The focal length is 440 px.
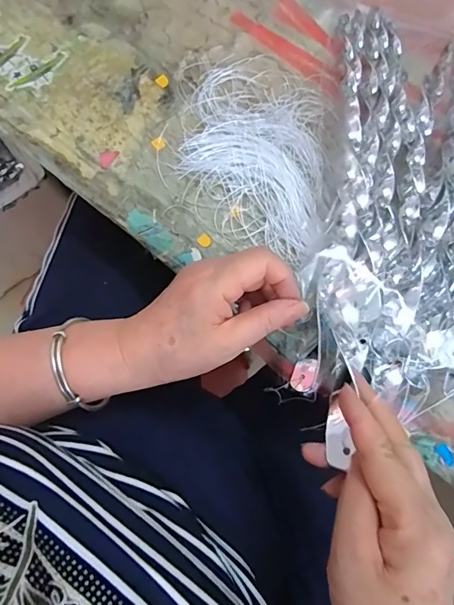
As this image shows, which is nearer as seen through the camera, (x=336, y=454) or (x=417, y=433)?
(x=336, y=454)

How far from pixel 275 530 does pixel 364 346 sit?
176mm

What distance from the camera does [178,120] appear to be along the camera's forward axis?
393 millimetres

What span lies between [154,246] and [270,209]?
106mm

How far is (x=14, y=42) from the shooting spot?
0.412m

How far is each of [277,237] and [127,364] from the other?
17.1 cm

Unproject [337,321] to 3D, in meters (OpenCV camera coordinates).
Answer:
(0.076, 0.012, 0.295)

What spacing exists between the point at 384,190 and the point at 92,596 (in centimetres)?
33.2

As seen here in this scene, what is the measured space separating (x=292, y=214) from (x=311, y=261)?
0.044 m

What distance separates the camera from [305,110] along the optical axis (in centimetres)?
39.1

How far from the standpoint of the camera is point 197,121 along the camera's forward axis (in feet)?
1.284

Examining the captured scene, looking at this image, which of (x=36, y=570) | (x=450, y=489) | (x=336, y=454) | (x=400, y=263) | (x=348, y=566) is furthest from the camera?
(x=450, y=489)

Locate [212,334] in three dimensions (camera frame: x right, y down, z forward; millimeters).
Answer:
(-9, 19, 267)

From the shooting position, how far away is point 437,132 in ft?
1.280

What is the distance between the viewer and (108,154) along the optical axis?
39.1cm

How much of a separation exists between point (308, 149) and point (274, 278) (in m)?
0.167

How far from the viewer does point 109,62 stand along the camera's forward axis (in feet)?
1.338

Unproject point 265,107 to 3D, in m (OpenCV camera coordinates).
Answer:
(0.036, -0.179, 0.393)

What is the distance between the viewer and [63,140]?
1.292 ft

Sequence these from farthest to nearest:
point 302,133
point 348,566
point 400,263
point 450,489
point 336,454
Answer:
point 450,489, point 302,133, point 400,263, point 336,454, point 348,566

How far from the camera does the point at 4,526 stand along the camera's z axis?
7.58 inches

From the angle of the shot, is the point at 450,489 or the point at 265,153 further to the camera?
the point at 450,489

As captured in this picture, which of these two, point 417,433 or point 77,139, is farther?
point 77,139
